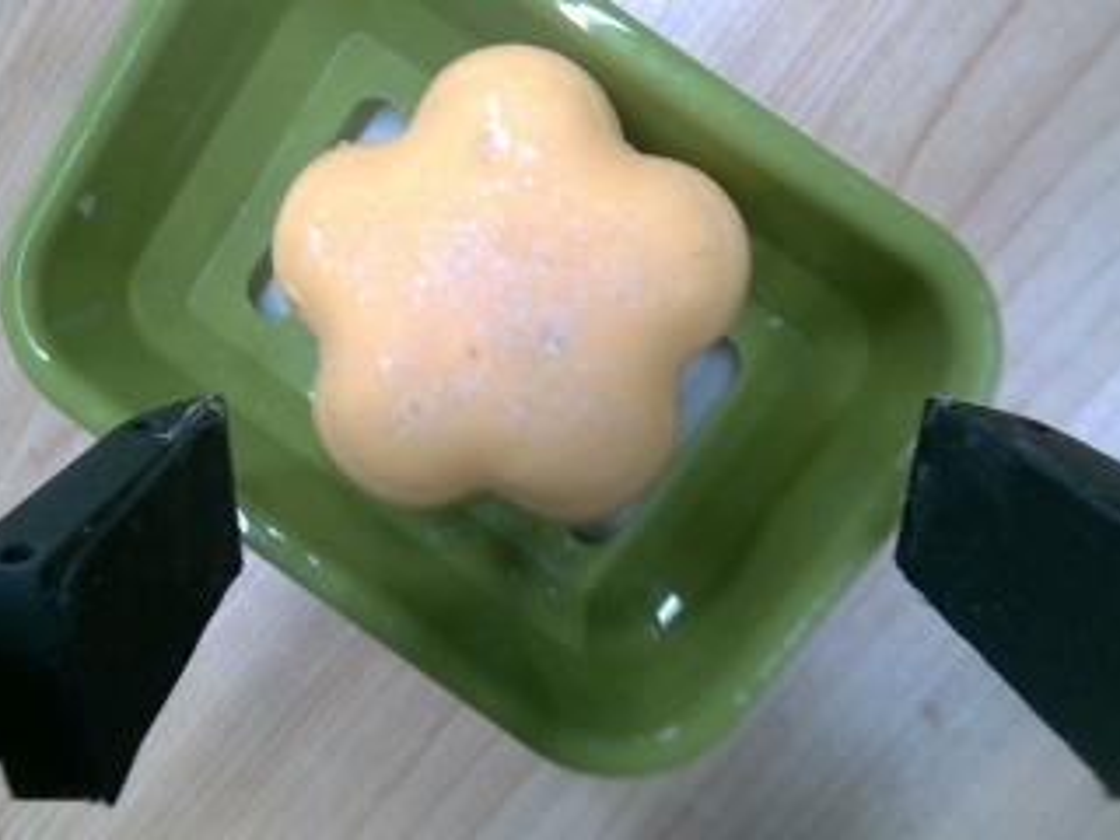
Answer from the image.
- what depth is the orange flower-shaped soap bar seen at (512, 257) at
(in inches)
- roughly 3.7 inches
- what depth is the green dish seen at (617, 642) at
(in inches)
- roughly 5.0 inches
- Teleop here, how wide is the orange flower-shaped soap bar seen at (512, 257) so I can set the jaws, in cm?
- roughly 5.9 centimetres
